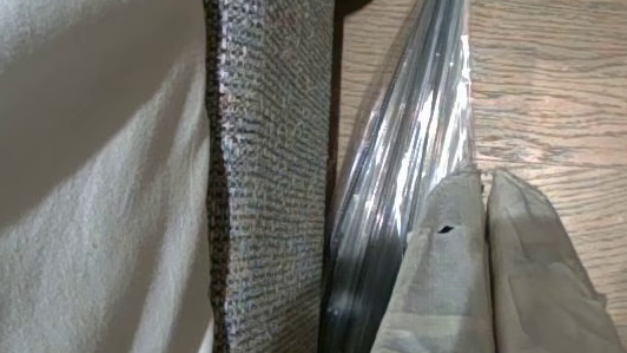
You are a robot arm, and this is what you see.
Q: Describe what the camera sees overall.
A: Pale, softly creased fabric fills the left side, next to a coarse woven strip in speckled grey and brown. To the right, a shiny, clear, pleated plastic-looking item lies on a light brown wood-grain surface. Two grey gripper fingers reach in from the lower right, and one has a small dark hole or mark.
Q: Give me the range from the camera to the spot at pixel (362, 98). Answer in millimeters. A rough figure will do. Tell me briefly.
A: Approximately 597 millimetres.
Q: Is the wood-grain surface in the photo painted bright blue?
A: No, the wood-grain surface is a light brown colour.
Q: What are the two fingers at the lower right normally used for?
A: They are normally used to grip and pick up objects.
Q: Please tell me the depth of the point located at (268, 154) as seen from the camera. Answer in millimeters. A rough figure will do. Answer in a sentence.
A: I'd estimate 318 millimetres.
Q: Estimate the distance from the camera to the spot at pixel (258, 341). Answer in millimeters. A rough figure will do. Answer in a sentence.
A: I'd estimate 316 millimetres.
